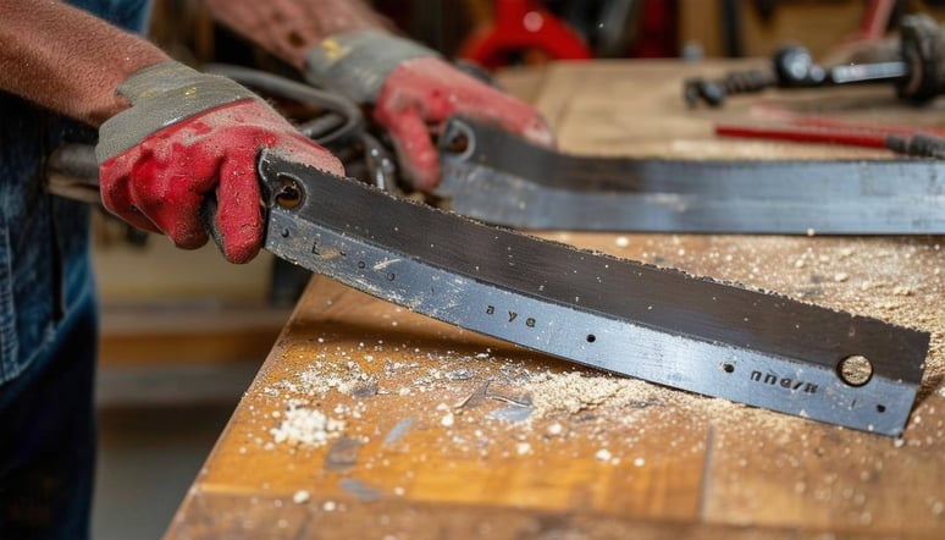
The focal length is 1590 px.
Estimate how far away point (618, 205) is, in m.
1.01
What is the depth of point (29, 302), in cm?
98.6
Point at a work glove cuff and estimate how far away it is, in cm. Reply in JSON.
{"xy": [162, 104], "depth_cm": 83.1}
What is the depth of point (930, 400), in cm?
77.7
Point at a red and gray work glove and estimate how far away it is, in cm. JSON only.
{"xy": [195, 155], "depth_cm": 80.9}
